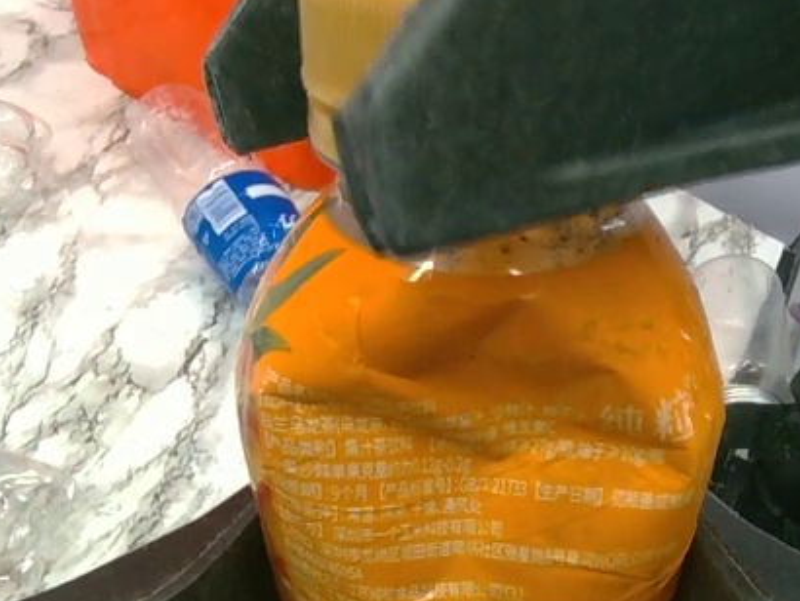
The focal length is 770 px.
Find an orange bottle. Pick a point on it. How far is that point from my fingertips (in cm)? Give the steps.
Where the fingertips would meet: pixel (481, 477), depth ≈ 14.9 cm
Orange bottle: pixel (480, 424), depth ≈ 8.6 cm
Forward = object depth − fingertip depth = 8.6 − 14.9 = -6.3 cm
Right of the fingertips ≈ 0.3 cm
Down from the fingertips ≈ -1.4 cm
Straight-line distance = √(forward² + right² + down²) = √((-6.3)² + 0.3² + (-1.4)²) = 6.5 cm
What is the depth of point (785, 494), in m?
0.457
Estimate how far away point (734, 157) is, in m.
0.068
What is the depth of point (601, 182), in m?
0.063
